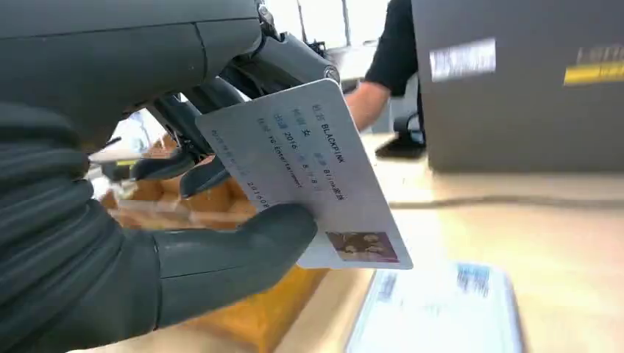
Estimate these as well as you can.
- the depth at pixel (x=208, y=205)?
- 11.8 in.
